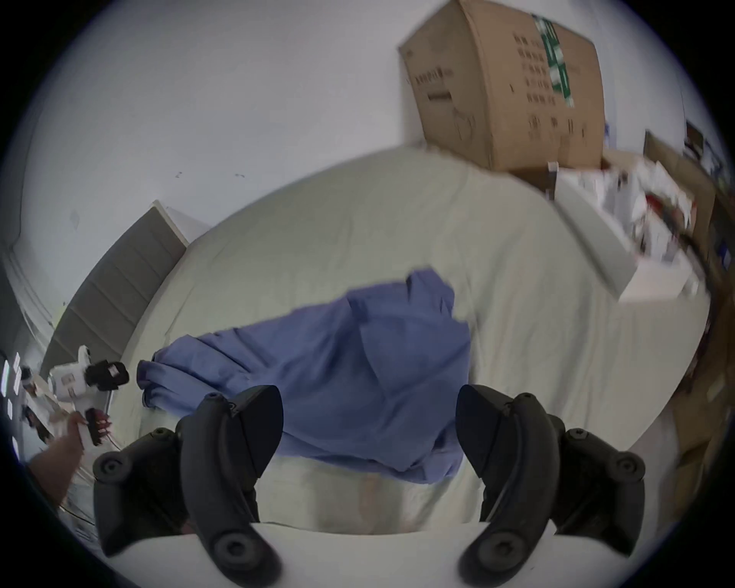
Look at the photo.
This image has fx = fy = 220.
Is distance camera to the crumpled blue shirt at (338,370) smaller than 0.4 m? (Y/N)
Y
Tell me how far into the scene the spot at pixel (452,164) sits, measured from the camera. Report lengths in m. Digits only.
0.551
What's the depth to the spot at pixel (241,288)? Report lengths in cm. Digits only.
42.3
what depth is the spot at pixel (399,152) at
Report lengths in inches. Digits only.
30.5
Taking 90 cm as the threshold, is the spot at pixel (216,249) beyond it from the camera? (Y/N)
N
